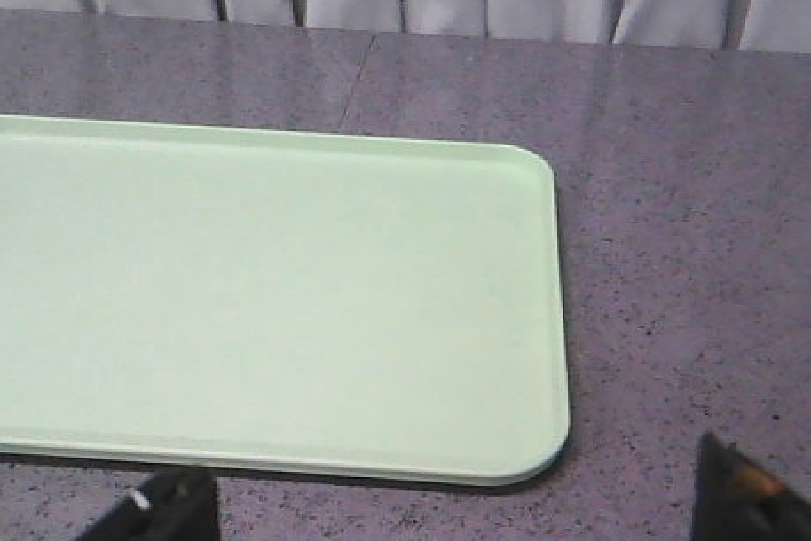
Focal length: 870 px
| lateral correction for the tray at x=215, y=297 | Left. |
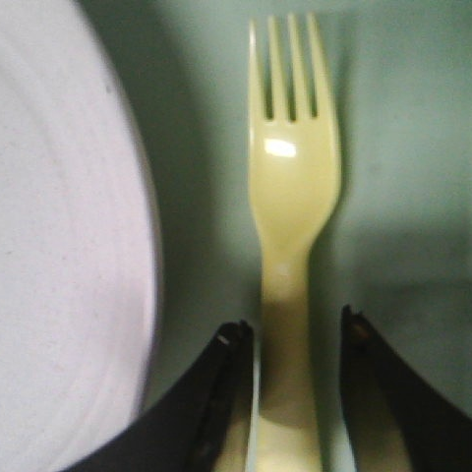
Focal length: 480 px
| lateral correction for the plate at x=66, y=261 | Left. |
